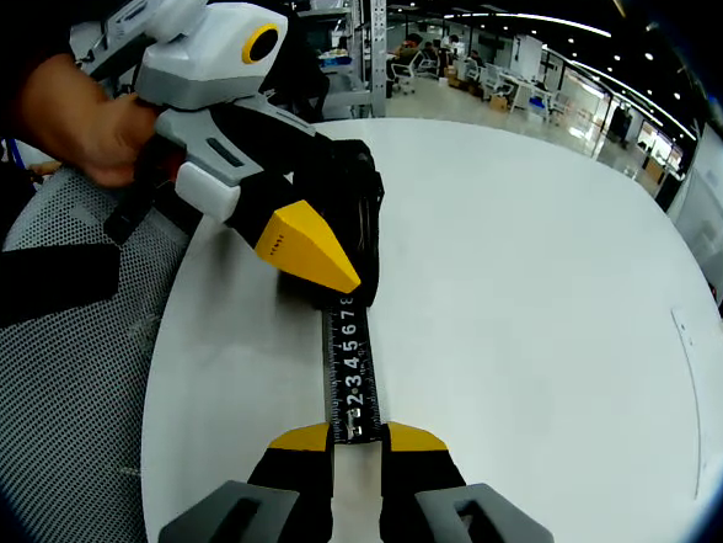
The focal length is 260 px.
<question>Is the spot at column 351, row 80 out past 300 centimeters from the camera?</question>
<answer>no</answer>
<question>Distance of the spot at column 256, row 453 from the lens? Use centimetres. No need to be exact. Use a full sentence.</question>
<answer>The spot at column 256, row 453 lies at roughly 11 centimeters from the camera.</answer>
<question>whether the spot at column 347, row 126 is farther from the viewer than the blade at column 353, row 365</question>
<answer>yes</answer>
<question>Does the spot at column 182, row 441 appear deeper in the image than the spot at column 579, row 347?</question>
<answer>no</answer>
<question>Depth of the spot at column 210, row 415 from the viewer? Use centimetres. No need to be exact. Use a full sentence.</question>
<answer>The spot at column 210, row 415 sits 12 centimeters from the camera.</answer>
